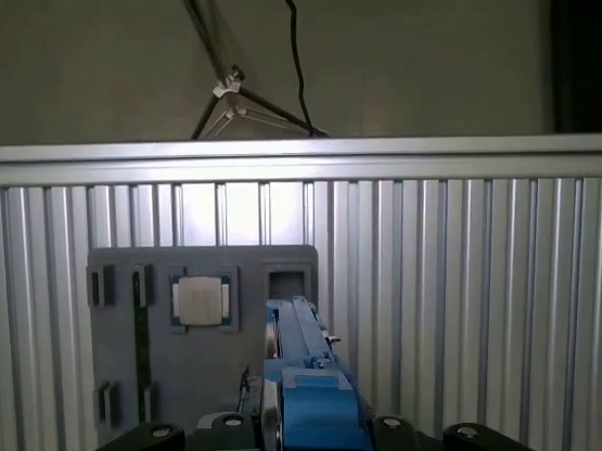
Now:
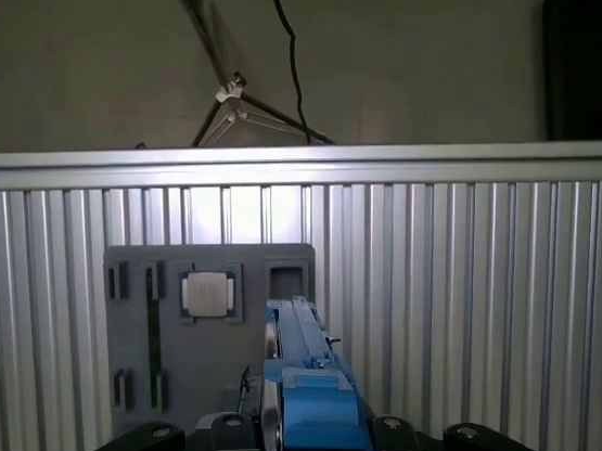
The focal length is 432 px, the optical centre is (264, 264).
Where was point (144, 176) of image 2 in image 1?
[132, 171]
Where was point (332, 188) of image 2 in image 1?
[336, 184]
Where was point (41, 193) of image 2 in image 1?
[20, 190]
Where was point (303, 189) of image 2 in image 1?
[305, 185]
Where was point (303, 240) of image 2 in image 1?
[304, 241]
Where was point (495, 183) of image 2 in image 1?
[514, 179]
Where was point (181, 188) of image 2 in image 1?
[172, 184]
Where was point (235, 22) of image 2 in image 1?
[234, 16]
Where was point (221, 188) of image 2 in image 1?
[216, 184]
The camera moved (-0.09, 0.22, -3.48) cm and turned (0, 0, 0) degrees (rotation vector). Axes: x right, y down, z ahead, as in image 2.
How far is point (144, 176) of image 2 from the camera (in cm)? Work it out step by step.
Same point in image 1: (132, 171)
Lens distortion: small
With the camera's turn undone = (132, 171) rotated by (0, 0, 0) degrees = (132, 171)
Shift in x = 132 - 144 = -12 px
Pixels from centre = 132 - 264 = -132 px
Depth = (focal length * move right - pixels from centre * move ahead) / shift = (432 * (-0.09) - (-132) * (-3.48)) / (-12) = (-38.88 - 459.36) / (-12) = -498.24 / (-12) = 41.5 cm
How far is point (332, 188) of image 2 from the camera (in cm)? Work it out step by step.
Same point in image 1: (336, 184)
Lens distortion: small
With the camera's turn undone = (336, 184) rotated by (0, 0, 0) degrees = (336, 184)
Shift in x = 336 - 332 = 4 px, too small to triangulate
Depth by eye ≈ 42.0 cm
